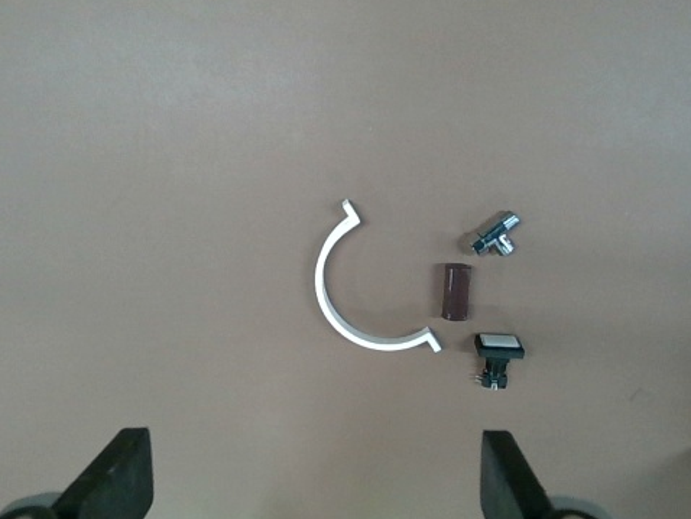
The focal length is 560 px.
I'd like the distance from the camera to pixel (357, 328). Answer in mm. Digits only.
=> 661
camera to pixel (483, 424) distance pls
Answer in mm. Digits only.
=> 678
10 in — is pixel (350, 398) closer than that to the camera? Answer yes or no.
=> No.
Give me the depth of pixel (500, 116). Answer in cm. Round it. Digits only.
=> 61
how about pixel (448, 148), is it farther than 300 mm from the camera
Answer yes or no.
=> Yes.
